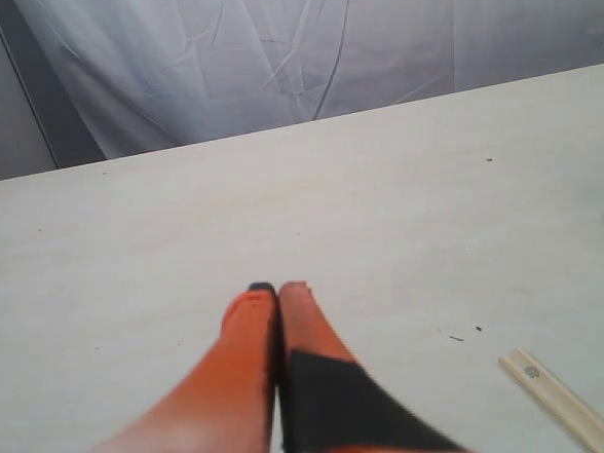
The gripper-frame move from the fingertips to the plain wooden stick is 0.153 meters to the right, 0.143 meters down and 0.146 meters forward.
